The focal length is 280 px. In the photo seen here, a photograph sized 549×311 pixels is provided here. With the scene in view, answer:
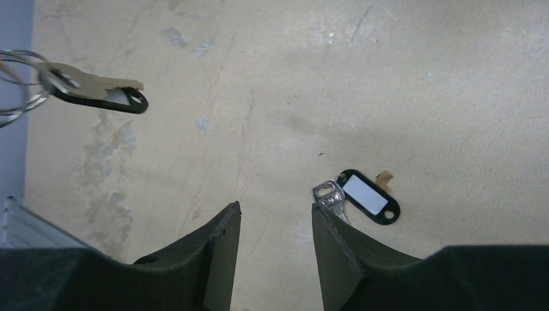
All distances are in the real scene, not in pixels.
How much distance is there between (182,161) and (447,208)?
228 mm

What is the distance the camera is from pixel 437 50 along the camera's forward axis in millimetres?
176

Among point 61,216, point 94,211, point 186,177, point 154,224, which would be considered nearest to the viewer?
point 186,177

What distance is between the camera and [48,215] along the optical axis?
0.401 meters

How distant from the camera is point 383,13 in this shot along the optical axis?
191 mm

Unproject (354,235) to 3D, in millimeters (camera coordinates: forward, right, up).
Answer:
(100, 27, -27)

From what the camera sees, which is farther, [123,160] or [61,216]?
[61,216]

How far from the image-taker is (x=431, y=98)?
0.179m

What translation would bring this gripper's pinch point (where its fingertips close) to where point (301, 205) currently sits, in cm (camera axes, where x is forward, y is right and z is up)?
(7.3, 1.9, -1.0)

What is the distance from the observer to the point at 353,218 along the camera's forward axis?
20.3cm

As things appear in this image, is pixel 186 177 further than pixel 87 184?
No

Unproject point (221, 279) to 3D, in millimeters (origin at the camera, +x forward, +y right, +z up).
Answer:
(100, -21, -43)

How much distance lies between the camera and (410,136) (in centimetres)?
18.5

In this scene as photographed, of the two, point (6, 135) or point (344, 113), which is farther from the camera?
point (6, 135)

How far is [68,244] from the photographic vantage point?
1.221ft

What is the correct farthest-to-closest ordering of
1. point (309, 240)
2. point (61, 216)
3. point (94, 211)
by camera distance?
1. point (61, 216)
2. point (94, 211)
3. point (309, 240)

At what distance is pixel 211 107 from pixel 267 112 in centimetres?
5.9

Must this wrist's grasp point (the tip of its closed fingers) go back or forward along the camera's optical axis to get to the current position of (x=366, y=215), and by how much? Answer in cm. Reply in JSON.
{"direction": "forward", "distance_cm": 5.0}

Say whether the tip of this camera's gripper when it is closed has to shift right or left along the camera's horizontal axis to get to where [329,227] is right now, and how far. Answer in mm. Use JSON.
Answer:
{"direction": "right", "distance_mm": 21}

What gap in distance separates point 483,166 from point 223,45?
0.220 meters

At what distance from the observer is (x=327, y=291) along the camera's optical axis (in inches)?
4.24

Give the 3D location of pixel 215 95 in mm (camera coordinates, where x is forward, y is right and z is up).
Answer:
(256, -58, 58)

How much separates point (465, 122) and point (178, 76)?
0.808 ft

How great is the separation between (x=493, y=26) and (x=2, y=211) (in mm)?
653

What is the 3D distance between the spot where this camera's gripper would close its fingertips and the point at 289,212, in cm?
8.0

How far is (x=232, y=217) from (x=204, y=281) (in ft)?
0.159

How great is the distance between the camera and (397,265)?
0.069m
